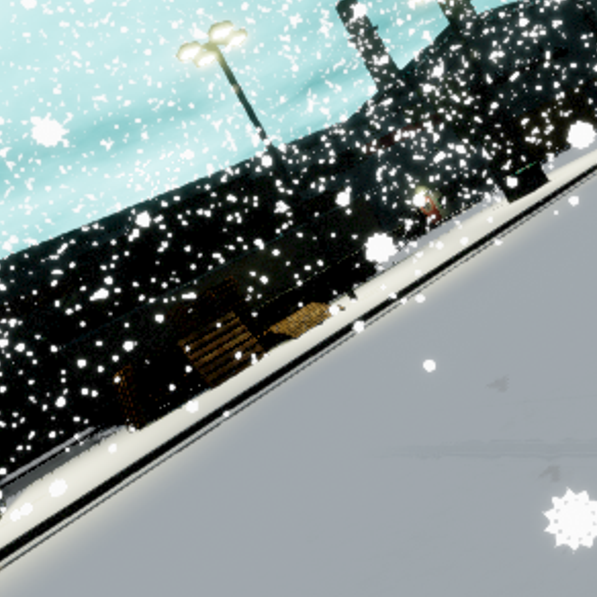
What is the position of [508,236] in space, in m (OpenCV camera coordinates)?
(5.96, -1.78, 17.69)

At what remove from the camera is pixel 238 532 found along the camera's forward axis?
22.1 ft

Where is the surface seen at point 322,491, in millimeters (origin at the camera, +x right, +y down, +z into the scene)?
(276, 1739, 6383)

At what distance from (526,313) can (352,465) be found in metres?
3.21

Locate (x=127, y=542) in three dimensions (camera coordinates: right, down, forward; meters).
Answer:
(-2.01, 2.95, 9.05)

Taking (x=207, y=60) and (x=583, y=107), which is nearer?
(x=207, y=60)

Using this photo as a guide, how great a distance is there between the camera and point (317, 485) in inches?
261

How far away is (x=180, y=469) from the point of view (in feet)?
39.2

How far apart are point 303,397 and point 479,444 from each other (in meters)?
6.73

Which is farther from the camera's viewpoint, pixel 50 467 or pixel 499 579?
pixel 50 467

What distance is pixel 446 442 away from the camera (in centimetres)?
562

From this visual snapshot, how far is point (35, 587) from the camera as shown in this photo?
31.7 ft

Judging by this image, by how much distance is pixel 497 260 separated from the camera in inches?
561

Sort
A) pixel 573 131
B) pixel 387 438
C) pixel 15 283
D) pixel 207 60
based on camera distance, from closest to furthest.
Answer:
pixel 573 131 → pixel 387 438 → pixel 207 60 → pixel 15 283

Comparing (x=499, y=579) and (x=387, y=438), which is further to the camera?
(x=387, y=438)

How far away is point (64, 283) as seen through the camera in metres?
41.8

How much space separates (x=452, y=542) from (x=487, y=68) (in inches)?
2471

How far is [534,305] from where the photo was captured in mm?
8347

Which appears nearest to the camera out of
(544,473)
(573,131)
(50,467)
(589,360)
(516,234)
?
(573,131)

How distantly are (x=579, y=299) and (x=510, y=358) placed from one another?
4.39ft

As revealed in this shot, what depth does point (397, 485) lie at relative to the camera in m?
5.40

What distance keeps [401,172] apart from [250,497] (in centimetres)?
4771

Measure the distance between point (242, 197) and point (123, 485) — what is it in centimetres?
2326
